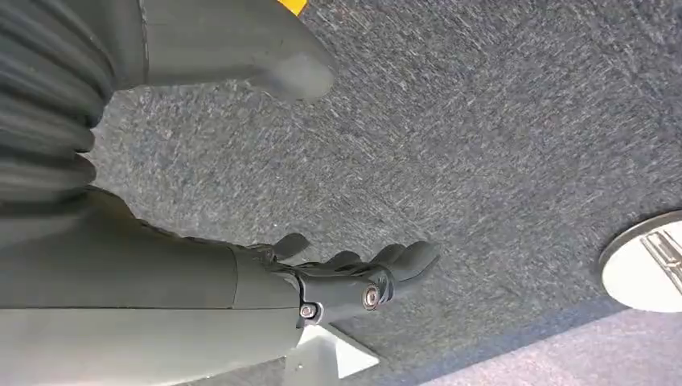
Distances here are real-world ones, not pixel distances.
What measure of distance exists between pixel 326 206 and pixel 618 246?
24.82 inches

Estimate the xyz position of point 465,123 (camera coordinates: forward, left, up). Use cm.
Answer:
(64.3, -22.9, 13.4)

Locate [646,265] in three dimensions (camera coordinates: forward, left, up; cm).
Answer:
(73.5, -65.0, -15.0)

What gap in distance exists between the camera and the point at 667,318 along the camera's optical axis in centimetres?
86.0

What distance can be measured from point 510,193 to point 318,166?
1.319ft

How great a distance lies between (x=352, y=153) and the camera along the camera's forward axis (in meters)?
0.72

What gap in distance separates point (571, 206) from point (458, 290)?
13.17 inches

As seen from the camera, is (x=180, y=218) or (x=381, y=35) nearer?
(x=381, y=35)

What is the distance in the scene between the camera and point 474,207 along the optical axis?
2.443 feet

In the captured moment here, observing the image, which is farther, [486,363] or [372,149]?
[486,363]

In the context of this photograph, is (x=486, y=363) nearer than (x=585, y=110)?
No

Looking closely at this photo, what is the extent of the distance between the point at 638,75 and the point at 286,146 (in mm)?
630

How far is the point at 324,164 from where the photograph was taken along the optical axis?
29.18 inches

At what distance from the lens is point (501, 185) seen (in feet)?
2.31

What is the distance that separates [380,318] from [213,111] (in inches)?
27.74

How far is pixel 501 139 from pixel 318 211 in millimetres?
419

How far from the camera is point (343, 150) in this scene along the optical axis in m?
0.72

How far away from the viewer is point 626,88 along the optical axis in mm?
576

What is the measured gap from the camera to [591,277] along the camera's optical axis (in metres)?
0.81

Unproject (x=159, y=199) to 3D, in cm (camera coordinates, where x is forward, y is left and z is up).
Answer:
(86.8, 45.6, -1.1)

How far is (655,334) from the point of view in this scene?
89.1 cm
